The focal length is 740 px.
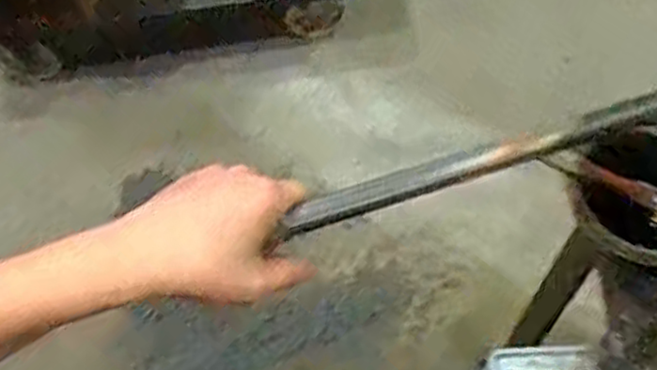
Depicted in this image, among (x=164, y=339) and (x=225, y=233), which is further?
(x=164, y=339)

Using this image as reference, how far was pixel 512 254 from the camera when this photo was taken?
1433mm

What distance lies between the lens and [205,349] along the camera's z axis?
1289 millimetres

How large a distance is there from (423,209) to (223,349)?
1.488 feet

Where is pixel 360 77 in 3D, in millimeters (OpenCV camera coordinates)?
(70, -235, 1618)

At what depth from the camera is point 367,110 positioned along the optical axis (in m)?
1.675

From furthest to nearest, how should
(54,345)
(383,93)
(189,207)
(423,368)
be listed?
(383,93) → (423,368) → (54,345) → (189,207)

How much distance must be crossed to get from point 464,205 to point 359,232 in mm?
212

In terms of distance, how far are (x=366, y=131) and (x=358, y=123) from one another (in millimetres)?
29

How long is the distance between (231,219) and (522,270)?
3.736ft

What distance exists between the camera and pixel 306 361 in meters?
1.307

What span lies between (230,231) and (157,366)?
94.0 cm

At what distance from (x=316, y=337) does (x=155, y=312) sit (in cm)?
28.7

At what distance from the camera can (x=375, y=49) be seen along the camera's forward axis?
63.13 inches

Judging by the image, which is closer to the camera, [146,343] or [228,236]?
[228,236]

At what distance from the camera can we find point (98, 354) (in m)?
1.216

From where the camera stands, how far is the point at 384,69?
64.49 inches

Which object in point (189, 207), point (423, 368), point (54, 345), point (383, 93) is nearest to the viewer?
point (189, 207)

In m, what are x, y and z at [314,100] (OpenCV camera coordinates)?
(-0.030, -0.181, 1.598)

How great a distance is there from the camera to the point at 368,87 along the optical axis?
1640 mm

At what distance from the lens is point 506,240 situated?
4.703 feet

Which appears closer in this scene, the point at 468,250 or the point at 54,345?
the point at 54,345

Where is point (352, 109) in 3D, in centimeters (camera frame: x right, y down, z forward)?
(5.5, -16.9, 165.0)
